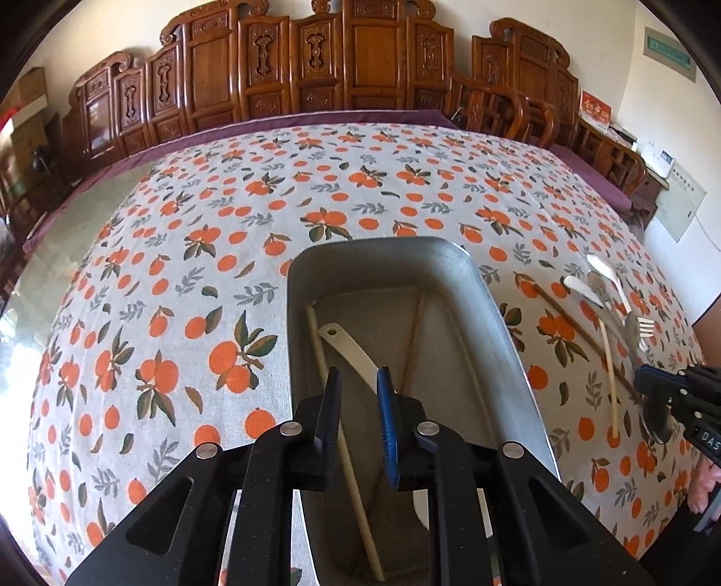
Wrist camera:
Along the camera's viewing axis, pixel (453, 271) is 197 millimeters out.
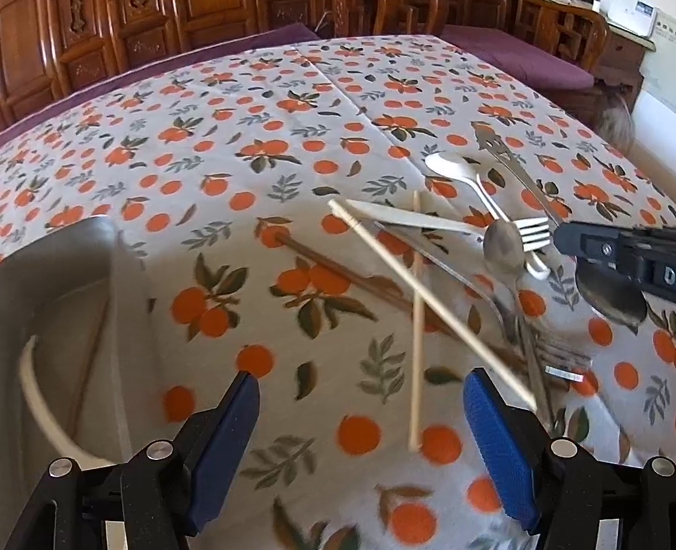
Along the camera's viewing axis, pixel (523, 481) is 67 millimeters out.
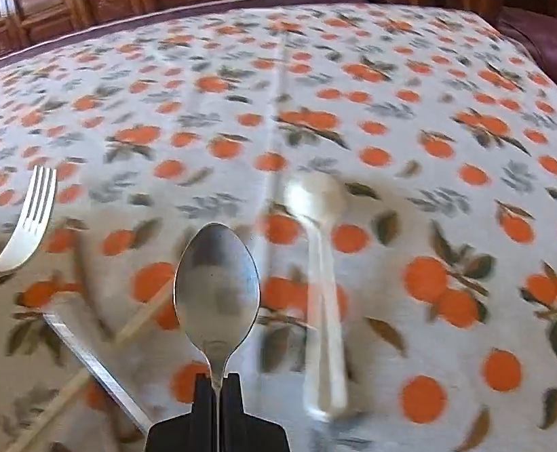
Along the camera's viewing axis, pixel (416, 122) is 302 millimeters out.
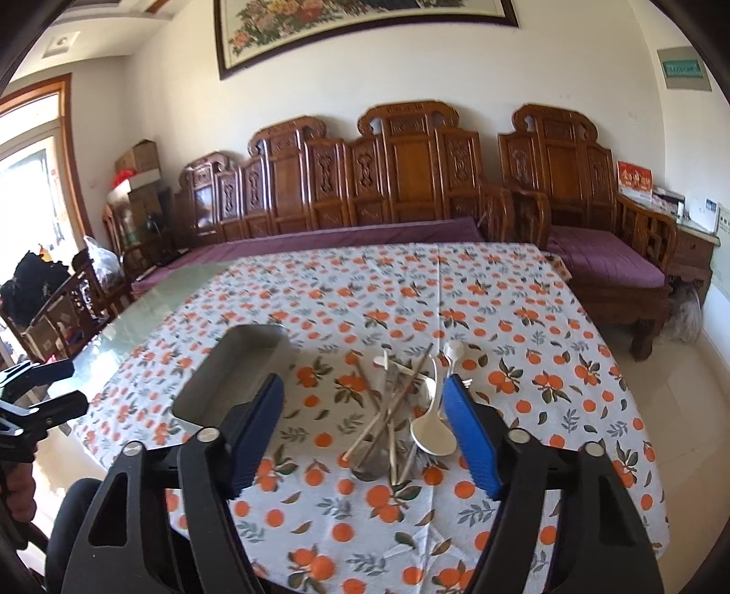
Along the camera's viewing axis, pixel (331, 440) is 307 millimeters out.
